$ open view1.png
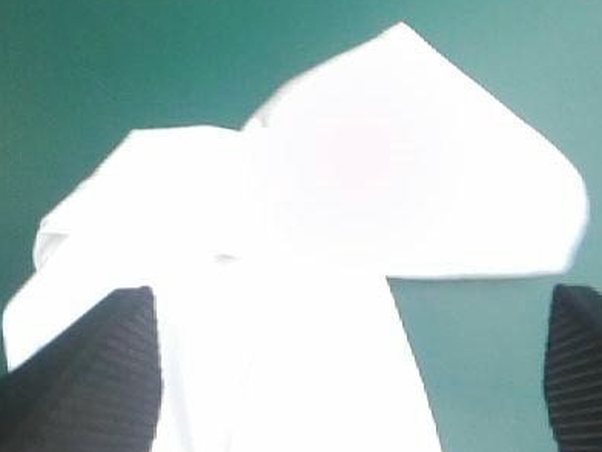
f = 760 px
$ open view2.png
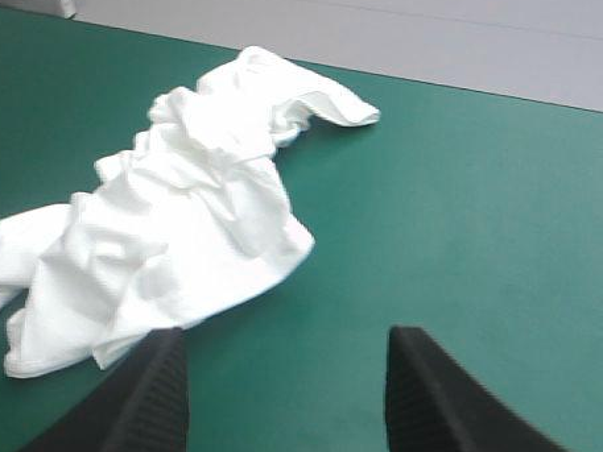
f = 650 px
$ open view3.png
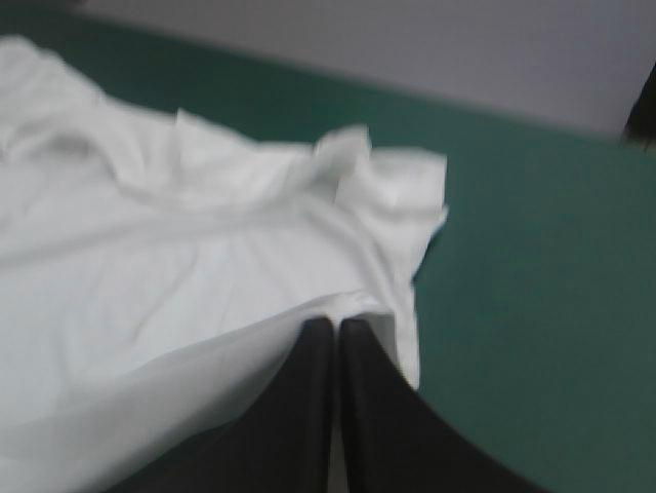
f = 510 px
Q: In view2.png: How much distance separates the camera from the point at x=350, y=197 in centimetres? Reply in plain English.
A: 53.7 centimeters from the camera.
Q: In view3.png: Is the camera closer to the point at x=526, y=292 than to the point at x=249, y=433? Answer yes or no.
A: No
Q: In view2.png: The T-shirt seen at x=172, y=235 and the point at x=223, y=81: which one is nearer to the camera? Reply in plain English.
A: That would be the T-shirt seen at x=172, y=235.
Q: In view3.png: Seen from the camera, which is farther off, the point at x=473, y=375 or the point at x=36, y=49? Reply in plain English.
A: The point at x=36, y=49 lies farther out.
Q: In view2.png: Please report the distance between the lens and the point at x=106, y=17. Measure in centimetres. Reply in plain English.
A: Close to 249.3 centimeters.
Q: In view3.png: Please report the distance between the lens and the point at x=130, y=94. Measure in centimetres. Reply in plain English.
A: 54.6 centimeters.
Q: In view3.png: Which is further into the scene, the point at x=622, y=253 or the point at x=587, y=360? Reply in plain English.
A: The point at x=622, y=253 is further.
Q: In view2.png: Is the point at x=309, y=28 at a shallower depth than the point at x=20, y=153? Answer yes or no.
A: No
